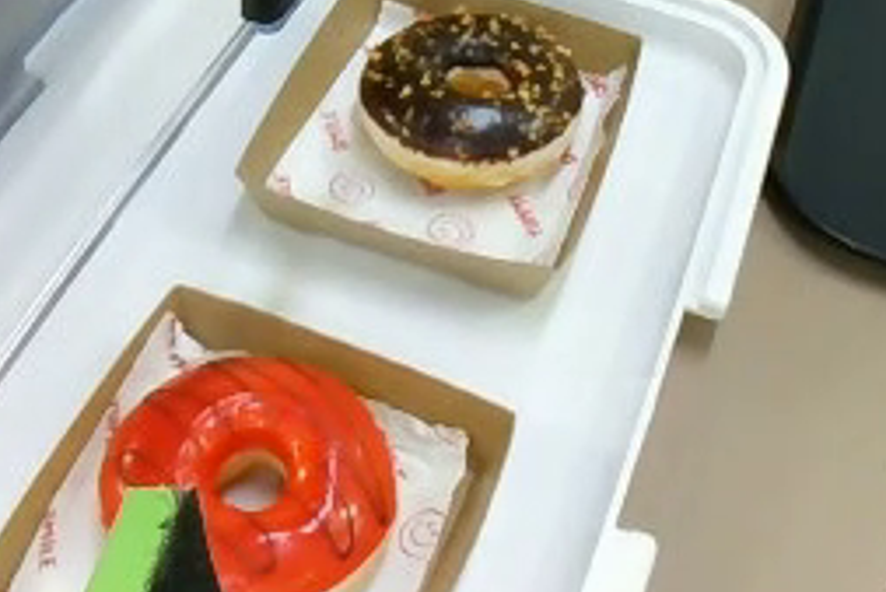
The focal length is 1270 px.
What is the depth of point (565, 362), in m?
0.469
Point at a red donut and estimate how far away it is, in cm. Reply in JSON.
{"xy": [236, 415], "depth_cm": 39.6}
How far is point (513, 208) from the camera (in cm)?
51.6
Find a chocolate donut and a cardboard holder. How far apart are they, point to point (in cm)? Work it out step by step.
Chocolate donut: pixel (471, 96), depth: about 52.7 cm
Cardboard holder: pixel (222, 324), depth: about 44.0 cm
Difference in the image plane: about 12.1 cm
Depth difference = 52.7 - 44.0 = 8.7 cm
Straight-line distance = sqrt(difference in the image plane^2 + depth difference^2) = sqrt(12.1^2 + 8.7^2) = 14.9 cm
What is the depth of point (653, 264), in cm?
50.5
